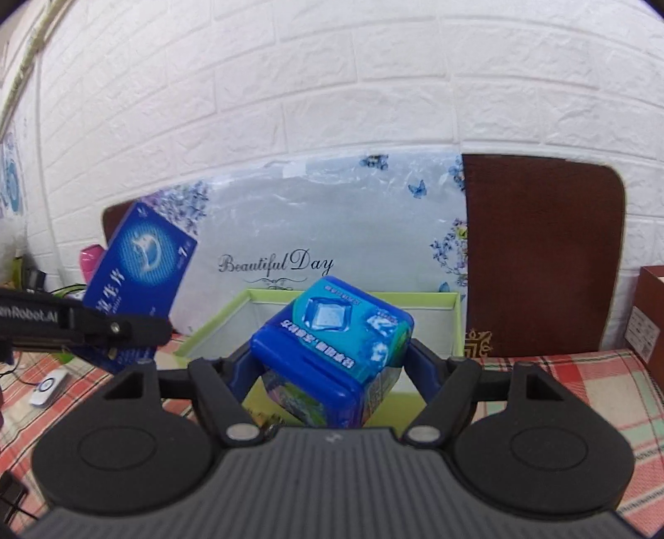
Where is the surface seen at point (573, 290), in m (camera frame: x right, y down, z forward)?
(0.290, 0.026, 0.287)

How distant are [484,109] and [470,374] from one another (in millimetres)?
310

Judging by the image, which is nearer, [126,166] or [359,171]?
[359,171]

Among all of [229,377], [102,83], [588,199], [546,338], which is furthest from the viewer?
[102,83]

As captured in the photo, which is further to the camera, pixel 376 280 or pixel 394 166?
pixel 376 280

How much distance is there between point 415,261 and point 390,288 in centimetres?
4.5

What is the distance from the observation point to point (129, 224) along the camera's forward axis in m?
0.16

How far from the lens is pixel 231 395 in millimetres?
72

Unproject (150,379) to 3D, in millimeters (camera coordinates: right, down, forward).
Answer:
(-50, 31, 70)

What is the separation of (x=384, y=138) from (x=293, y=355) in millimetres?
288

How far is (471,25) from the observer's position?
240 mm

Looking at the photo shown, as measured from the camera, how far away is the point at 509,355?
1.122 ft

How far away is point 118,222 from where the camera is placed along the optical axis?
1.588 ft

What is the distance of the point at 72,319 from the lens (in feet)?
0.30

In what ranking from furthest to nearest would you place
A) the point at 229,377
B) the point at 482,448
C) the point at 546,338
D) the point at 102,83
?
the point at 102,83
the point at 546,338
the point at 229,377
the point at 482,448

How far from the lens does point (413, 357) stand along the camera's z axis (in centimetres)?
11.8

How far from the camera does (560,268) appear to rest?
28.6 cm

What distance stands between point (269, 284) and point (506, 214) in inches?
12.13

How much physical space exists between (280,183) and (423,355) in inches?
11.55

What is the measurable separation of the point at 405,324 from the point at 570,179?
11.50 inches

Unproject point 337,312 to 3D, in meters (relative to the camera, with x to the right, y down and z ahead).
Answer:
(0.002, 0.018, 0.123)

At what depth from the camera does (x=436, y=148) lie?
1.012 feet

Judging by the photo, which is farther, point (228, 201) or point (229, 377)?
point (228, 201)
